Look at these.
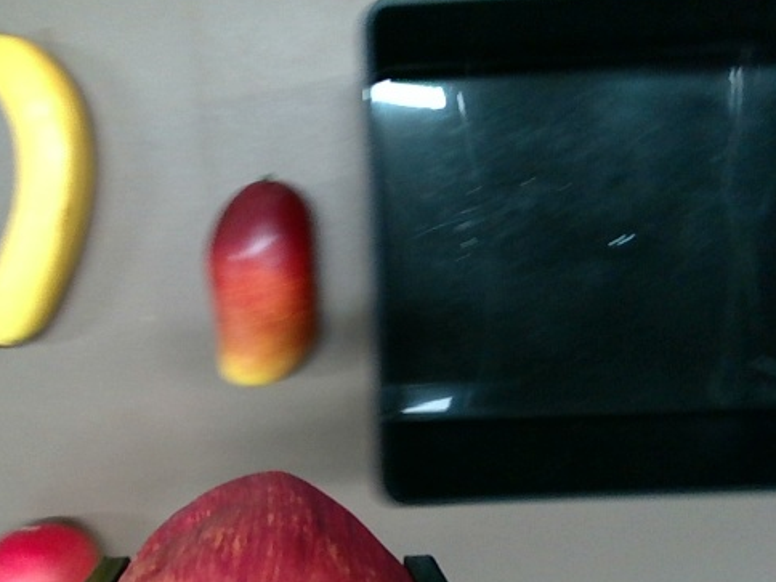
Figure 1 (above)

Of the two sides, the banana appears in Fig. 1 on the left.
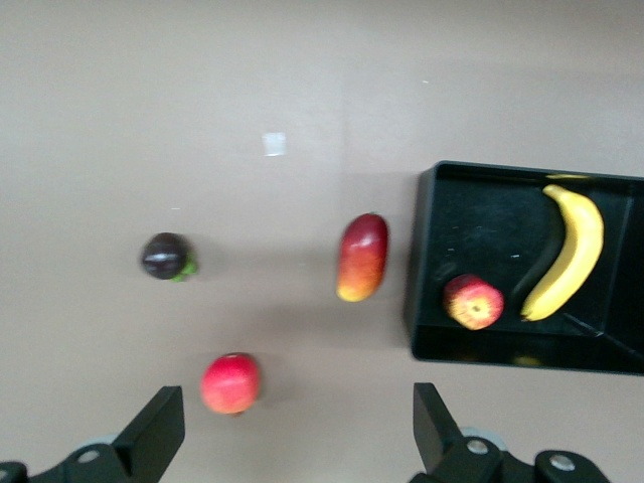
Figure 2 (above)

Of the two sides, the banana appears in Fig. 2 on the right.
